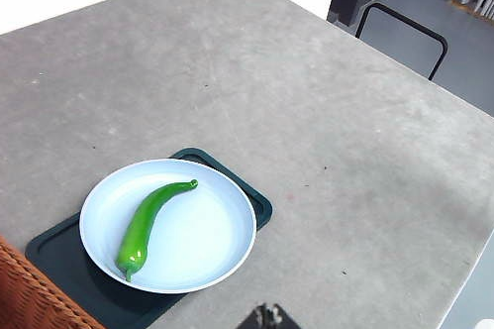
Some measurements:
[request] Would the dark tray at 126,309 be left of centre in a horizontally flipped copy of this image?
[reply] no
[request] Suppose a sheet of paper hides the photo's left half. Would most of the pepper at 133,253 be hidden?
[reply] yes
